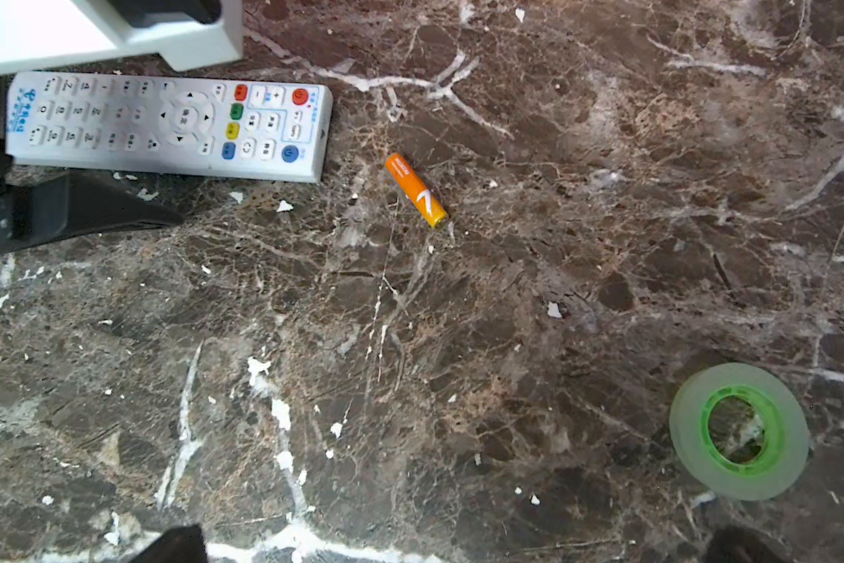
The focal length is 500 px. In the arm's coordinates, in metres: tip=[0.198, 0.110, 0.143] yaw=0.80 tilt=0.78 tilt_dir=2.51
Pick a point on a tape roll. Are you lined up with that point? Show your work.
Tape roll: pixel (793, 436)
Where the gripper would land if lowered vertically: (488, 487)
Gap right in the picture ≈ 0.125 m
Gap up in the picture ≈ 0.019 m
Picture right, in the arm's axes = (cos(yaw), sin(yaw)) = (cos(0.80), sin(0.80)) = (0.697, 0.717)
Picture up, in the arm's axes = (-sin(yaw), cos(yaw)) = (-0.717, 0.697)
Move = gap right * picture right + gap up * picture up = 0.125 * (0.697, 0.717) + 0.019 * (-0.717, 0.697) = (0.074, 0.103) m
Target = tip + move = (0.198, 0.110) + (0.074, 0.103) = (0.272, 0.213) m
Distance to move = sqrt(0.074^2 + 0.103^2) = 0.127 m
Lined up (within 0.02 m)? 0.127 >= 0.02, so no
